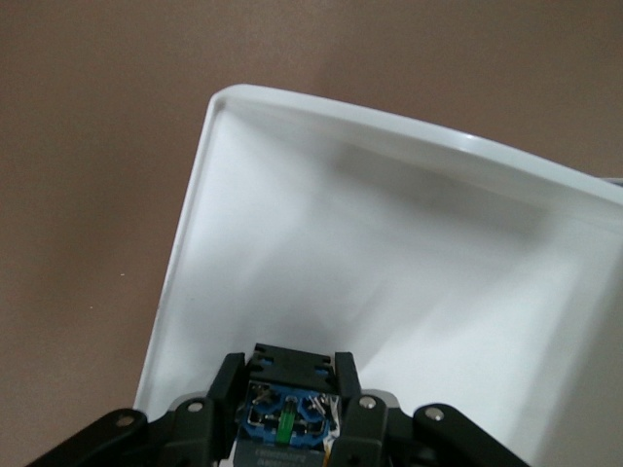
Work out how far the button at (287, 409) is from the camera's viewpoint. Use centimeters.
12.0 cm
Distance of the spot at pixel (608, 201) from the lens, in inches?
4.2 in
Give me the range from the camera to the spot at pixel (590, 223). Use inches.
6.1 in
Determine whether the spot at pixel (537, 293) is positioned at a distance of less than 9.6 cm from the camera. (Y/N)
N
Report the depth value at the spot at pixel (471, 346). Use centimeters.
16.5 cm
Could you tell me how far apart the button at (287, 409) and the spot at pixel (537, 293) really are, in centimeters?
11.9 cm
